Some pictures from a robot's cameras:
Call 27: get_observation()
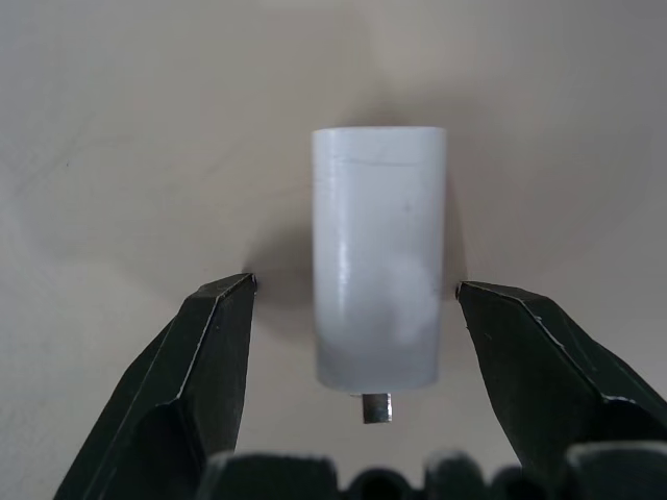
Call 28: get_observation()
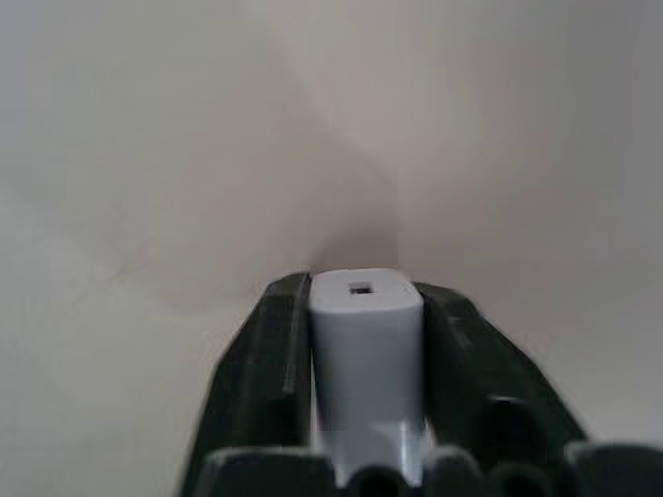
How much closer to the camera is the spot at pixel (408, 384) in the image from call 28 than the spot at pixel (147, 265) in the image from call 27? 2.4 cm
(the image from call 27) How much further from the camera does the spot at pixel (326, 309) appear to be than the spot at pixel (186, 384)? 2.4 cm
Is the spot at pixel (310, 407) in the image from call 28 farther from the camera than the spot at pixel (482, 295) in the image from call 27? no
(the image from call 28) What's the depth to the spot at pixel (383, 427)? 8.0 cm
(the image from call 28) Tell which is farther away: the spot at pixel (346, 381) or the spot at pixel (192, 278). the spot at pixel (192, 278)
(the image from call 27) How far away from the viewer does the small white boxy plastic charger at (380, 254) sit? 8.2 cm
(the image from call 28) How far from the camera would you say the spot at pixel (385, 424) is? 8.0 cm
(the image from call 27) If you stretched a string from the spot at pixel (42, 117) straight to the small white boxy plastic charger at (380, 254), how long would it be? 8.4 cm
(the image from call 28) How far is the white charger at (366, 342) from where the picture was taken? 7.7 cm
